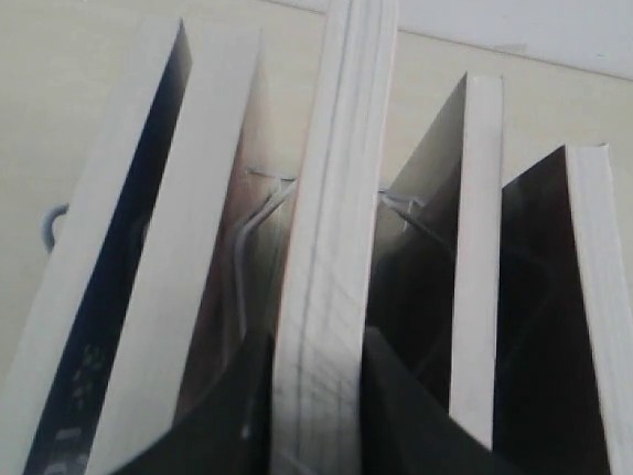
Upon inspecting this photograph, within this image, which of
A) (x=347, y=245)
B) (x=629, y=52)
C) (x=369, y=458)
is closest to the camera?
(x=369, y=458)

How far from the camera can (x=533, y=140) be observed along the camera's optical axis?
1.234 ft

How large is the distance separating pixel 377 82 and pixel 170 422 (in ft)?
0.30

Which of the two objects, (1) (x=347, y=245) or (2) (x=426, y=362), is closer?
(1) (x=347, y=245)

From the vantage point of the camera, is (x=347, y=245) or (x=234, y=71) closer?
(x=347, y=245)

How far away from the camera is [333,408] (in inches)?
3.70

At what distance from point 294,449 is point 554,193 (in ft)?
0.33

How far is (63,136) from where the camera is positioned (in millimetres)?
374

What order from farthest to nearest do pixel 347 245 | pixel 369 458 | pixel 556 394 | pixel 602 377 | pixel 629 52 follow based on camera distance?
pixel 629 52 > pixel 556 394 > pixel 602 377 > pixel 347 245 > pixel 369 458

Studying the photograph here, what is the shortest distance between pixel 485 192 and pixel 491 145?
0.01 m

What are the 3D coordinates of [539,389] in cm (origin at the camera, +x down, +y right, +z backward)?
(4.4, 6.4, -15.9)

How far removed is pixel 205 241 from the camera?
0.14m

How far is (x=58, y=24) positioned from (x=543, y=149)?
35.8 cm

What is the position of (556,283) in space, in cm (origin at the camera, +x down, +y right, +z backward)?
(1.2, 6.5, -14.8)

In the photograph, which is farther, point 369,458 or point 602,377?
point 602,377

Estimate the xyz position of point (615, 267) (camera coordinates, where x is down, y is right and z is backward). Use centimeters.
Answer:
(0.7, 7.3, -13.4)

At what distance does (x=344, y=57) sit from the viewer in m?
0.12

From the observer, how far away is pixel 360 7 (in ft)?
0.42

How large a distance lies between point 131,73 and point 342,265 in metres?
0.09

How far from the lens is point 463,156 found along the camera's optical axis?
14.8 cm

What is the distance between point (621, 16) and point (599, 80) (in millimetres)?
59

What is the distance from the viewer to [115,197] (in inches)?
5.65

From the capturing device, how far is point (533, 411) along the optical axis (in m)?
0.16
